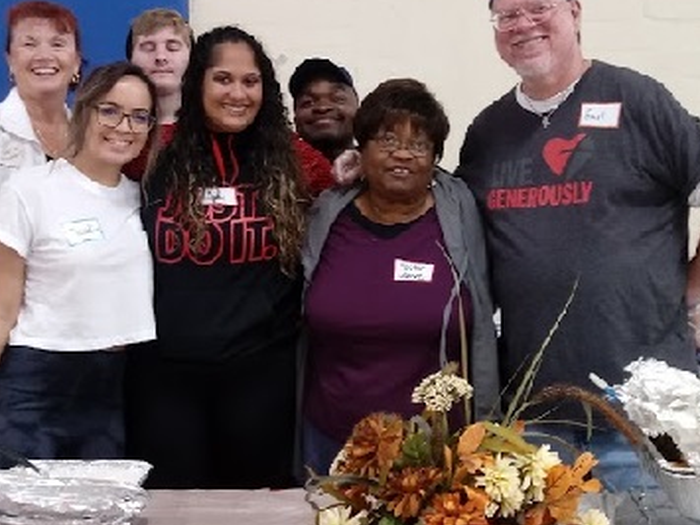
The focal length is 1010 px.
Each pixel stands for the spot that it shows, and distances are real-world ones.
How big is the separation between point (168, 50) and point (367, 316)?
976mm

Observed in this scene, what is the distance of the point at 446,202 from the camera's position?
2.05m

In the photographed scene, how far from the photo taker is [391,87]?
2.05 meters

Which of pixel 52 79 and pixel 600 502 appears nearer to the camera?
pixel 600 502

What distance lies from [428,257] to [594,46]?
5.47 feet

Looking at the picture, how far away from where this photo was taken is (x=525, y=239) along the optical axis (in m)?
1.96

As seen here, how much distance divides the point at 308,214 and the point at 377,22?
1.42m

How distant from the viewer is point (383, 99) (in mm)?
2031

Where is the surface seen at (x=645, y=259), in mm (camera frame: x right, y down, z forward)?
(566, -6, 1927)

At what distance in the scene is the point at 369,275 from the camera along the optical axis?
2.03 meters

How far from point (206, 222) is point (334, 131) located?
0.67 m

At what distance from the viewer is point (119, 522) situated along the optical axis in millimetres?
1476

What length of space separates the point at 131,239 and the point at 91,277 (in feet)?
0.38

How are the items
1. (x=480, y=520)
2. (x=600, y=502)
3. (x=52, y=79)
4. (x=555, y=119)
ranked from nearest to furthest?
(x=480, y=520) < (x=600, y=502) < (x=555, y=119) < (x=52, y=79)

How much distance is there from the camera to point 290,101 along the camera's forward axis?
300 centimetres

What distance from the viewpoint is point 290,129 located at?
2.24 meters

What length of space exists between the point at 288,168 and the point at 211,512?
79 cm

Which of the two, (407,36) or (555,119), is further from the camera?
(407,36)

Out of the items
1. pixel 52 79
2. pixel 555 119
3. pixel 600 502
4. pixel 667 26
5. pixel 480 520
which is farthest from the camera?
pixel 667 26

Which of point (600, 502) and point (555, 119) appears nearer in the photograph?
point (600, 502)

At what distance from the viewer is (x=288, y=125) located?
2225mm

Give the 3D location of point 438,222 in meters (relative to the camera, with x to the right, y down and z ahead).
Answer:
(0.18, -0.08, 2.04)

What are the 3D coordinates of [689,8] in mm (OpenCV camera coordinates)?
(1120, -837, 3336)
